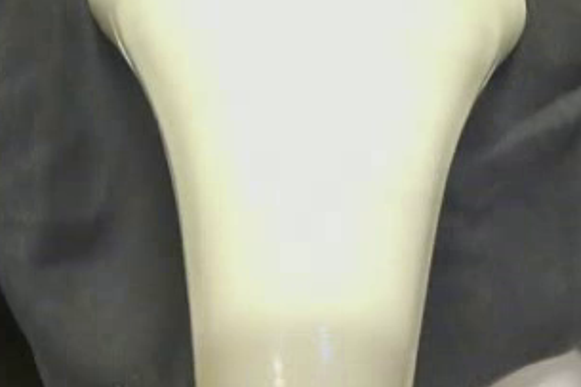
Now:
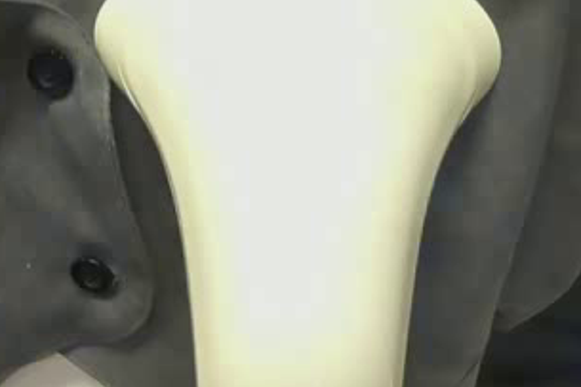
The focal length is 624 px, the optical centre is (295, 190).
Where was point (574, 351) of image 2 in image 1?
out of view
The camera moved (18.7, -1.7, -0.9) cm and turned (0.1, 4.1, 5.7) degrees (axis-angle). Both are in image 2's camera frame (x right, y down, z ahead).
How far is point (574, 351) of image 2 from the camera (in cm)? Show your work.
Same point in image 1: out of view, so can't triangulate
Estimated depth ≈ 114.7 cm
